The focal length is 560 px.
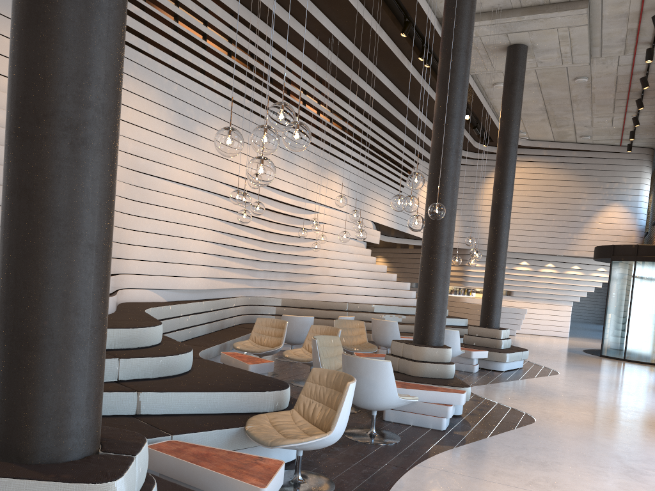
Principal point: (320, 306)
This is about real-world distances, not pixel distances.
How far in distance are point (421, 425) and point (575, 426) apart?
190cm

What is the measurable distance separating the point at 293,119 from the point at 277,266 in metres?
8.01

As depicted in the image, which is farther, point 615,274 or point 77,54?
point 615,274

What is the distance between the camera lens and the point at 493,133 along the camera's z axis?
53.8 feet

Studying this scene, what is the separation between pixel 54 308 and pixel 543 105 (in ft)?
48.4

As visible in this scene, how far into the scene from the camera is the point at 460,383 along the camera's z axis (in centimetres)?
636

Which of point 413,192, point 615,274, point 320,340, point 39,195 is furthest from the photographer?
point 413,192

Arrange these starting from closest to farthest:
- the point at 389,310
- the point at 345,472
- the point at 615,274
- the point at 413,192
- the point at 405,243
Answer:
1. the point at 345,472
2. the point at 389,310
3. the point at 615,274
4. the point at 413,192
5. the point at 405,243

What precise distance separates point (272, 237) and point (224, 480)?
8.04 metres

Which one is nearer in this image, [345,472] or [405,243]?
[345,472]

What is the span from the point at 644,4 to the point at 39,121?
402 inches

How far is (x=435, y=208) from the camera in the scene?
17.7 ft

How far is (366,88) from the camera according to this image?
39.3 feet

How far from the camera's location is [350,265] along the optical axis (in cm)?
1233

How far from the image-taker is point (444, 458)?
4.72m

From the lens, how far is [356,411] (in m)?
6.11

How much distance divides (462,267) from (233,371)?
15376mm

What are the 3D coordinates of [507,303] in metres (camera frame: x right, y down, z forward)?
(6.42, -0.11, 19.40)

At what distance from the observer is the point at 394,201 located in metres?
5.52

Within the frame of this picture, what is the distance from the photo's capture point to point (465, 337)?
10.8 m

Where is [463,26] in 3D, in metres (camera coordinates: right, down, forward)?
(1.65, -3.25, 6.55)

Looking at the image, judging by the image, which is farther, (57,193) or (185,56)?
(185,56)

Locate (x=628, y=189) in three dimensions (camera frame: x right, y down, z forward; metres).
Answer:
(9.44, -3.59, 17.32)
